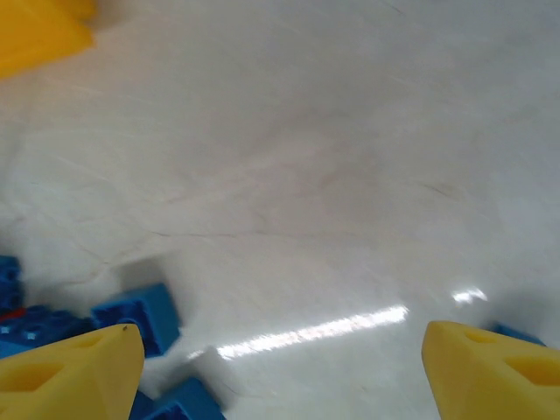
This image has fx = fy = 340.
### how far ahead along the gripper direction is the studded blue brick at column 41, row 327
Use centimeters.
6 cm

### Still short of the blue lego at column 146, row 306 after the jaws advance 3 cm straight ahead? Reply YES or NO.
YES

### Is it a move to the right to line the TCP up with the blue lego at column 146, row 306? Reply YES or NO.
NO

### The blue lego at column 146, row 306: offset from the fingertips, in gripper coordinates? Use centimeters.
left 6 cm, down 4 cm and forward 6 cm

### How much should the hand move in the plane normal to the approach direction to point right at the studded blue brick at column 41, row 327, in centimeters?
left 12 cm and down 6 cm

